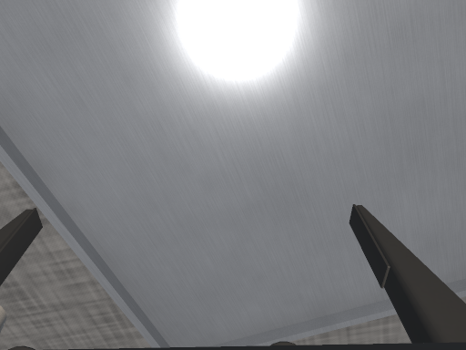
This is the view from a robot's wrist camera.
Work out how far the gripper fingertips are from the tray at (239, 152). (in centimeters) Roughly is fine. Answer in a sentence. -> Measured from the fingertips, the tray at (239, 152) is 10 cm away.
Robot: what's my move to the point at (320, 16) in my own frame, on all axes (centimeters)? Roughly is fine. Answer in a sentence. -> Expressed in the hand's own frame, the displacement to the point at (320, 16) is 6 cm right, 5 cm up and 10 cm forward.
How far apart sideways are the gripper tips and the point at (56, 208), and in what direction (centimeters)? Roughly is fine. Answer in a sentence. -> I need to move sideways to line up with the point at (56, 208), and the move is 10 cm left.
Give me the fingertip distance to the point at (446, 235). (in centimeters) Roughly is fine. Answer in a sentence. -> The point at (446, 235) sits 21 cm from the gripper's fingertips.
How much farther forward along the approach axis is the point at (56, 208) than the fingertips (centimeters)? Roughly is fine. Answer in a sentence. -> The forward distance from the fingertips along the gripper's pointing direction to the point at (56, 208) is 9 cm.
